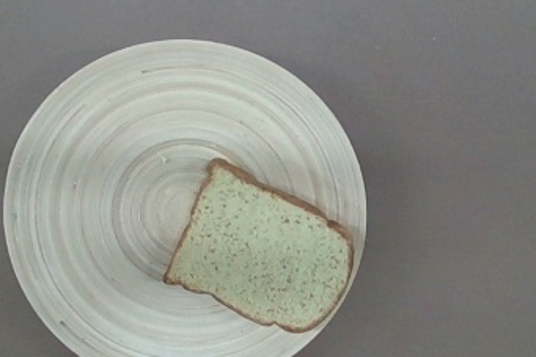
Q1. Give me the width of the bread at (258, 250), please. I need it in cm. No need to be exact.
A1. Something like 14 cm.

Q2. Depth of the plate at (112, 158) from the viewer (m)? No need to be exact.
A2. Around 0.51 m.

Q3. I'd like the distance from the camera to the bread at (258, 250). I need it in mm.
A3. It's roughly 507 mm from the lens.

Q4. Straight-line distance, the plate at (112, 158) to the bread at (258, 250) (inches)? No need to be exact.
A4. About 6 in, straight-line.

